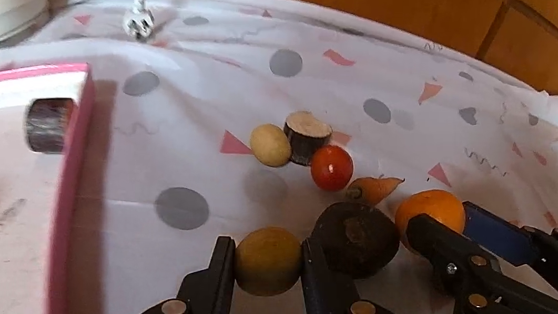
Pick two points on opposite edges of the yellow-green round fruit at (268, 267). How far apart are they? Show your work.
Real size ≈ 2.6 cm
Opposite edges: (268, 226), (268, 296)
Apparent size = 296 − 226 = 70 px
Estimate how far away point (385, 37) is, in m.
0.41
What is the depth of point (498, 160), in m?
0.30
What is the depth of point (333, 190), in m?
0.21
